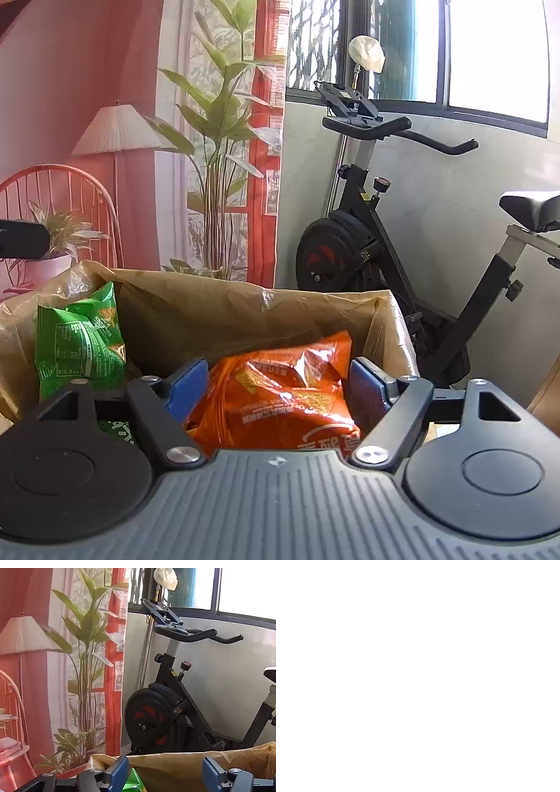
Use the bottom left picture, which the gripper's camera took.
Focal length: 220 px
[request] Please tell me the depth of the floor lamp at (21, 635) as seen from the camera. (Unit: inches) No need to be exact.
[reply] It's 24 inches away.
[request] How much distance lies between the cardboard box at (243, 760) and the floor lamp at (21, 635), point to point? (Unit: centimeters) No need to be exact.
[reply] It comes to 68 centimeters.
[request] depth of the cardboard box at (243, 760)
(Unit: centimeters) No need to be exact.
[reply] The camera is 26 centimeters from the cardboard box at (243, 760).
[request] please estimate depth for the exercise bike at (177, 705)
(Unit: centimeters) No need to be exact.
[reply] 106 centimeters, roughly.
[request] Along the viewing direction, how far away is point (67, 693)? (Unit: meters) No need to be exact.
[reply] About 0.79 meters.
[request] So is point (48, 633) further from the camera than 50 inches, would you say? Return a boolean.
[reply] false
